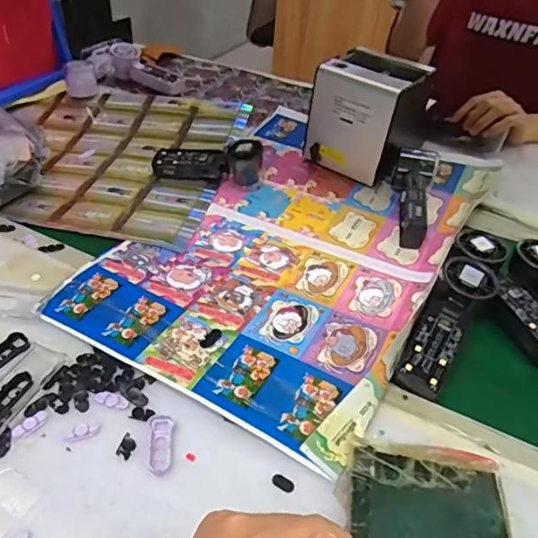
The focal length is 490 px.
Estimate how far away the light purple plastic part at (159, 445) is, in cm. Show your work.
Edge pixels: (161, 414), (161, 475)
Real size ≈ 5.0 cm
Size in pixels = 475 - 414 = 61 px
Depth = focal length · real size / size in pixels = 490 · 5.0 / 61 = 40.2 cm
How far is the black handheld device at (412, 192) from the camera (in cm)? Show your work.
Edge pixels: (418, 149), (401, 248)
Real size ≈ 13.5 cm
Size in pixels = √((418 - 401)² + (248 - 149)²) = 100 px
Depth = focal length · real size / size in pixels = 490 · 13.5 / 100 = 66.2 cm
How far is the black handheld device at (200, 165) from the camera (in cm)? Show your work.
Edge pixels: (151, 162), (262, 162)
Real size ≈ 16.4 cm
Size in pixels = 262 - 151 = 111 px
Depth = focal length · real size / size in pixels = 490 · 16.4 / 111 = 72.4 cm
